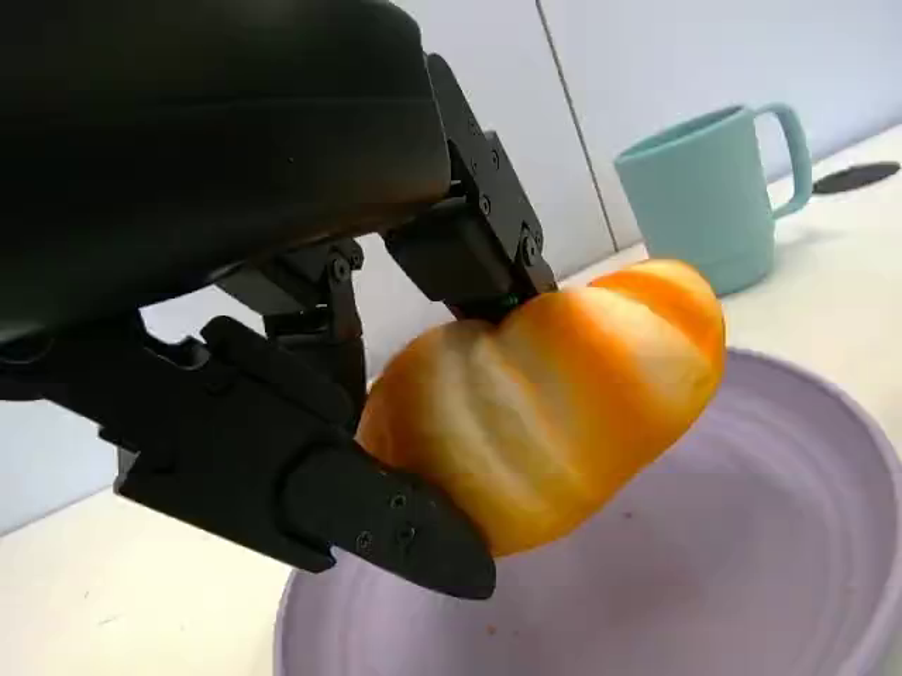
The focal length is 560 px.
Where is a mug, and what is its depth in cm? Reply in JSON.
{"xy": [694, 182], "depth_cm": 31.8}
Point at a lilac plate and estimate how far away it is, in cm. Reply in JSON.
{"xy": [743, 559], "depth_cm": 17.0}
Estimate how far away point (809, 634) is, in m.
0.141
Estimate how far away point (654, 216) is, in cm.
34.3
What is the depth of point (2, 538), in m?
0.506
